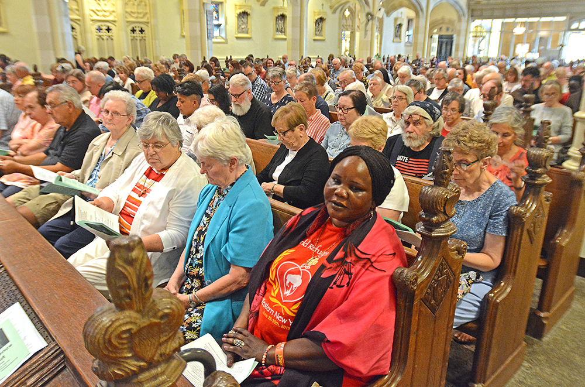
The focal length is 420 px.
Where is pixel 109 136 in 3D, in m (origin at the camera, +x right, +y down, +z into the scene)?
(-1.55, -0.48, 3.53)

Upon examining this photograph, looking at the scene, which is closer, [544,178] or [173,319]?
[173,319]

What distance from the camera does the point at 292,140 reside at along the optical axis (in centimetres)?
306

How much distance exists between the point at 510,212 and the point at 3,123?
5.36m

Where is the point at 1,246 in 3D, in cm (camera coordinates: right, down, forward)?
(-132, 24, 189)

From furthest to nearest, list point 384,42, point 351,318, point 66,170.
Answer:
point 384,42
point 66,170
point 351,318

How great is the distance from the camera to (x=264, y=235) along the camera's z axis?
2078mm

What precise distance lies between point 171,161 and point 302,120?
39.1 inches

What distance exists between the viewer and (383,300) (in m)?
1.39

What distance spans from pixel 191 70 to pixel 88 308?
9.76 metres

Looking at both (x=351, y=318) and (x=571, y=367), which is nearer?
(x=351, y=318)

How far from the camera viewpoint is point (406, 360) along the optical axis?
4.78 feet

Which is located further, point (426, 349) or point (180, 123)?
point (180, 123)

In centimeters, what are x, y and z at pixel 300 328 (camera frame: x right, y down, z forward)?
(3, 49, 152)

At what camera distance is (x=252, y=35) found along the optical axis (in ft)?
75.4

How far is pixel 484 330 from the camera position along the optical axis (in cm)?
215

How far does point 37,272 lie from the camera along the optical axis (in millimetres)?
1647

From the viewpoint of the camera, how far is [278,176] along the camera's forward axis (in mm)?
3205

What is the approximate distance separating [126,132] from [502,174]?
283cm

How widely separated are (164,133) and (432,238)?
1.77 meters

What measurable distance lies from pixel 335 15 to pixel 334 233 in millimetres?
27181

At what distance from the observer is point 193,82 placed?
4398mm

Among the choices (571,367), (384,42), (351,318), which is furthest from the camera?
(384,42)
